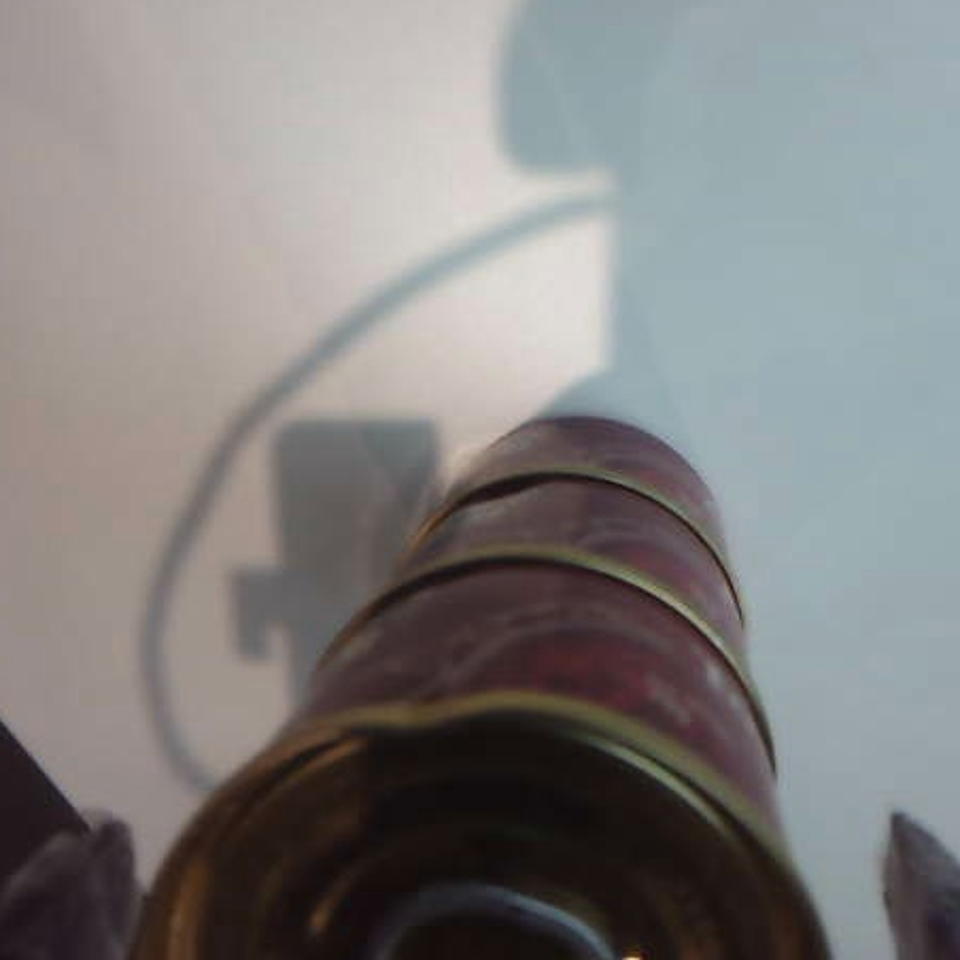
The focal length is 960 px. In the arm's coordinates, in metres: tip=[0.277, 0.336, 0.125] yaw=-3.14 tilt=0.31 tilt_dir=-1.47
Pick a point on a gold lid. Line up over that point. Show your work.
Gold lid: pixel (481, 854)
Going straight down, the gripper lands at: (574, 539)
Gap right in the picture: about 0.001 m
Gap up in the picture: about 0.011 m, ignoring height (the point only appears below the landing spot because of the viewpoint)
Picture right, in the arm's axes = (cos(yaw), sin(yaw)) = (cos(-3.14), sin(-3.14)) = (-1.000, -0.002)
Picture up, in the arm's axes = (-sin(yaw), cos(yaw)) = (0.002, -1.000)
Move = gap right * picture right + gap up * picture up = 0.001 * (-1.000, -0.002) + 0.011 * (0.002, -1.000) = (-0.001, -0.011) m
Target = tip + move = (0.277, 0.336) + (-0.001, -0.011) = (0.276, 0.325) m
Length of the move = sqrt((-0.001)^2 + (-0.011)^2) = 0.011 m
Lined up before moving (within 0.02 m)? 0.011 < 0.02, so yes
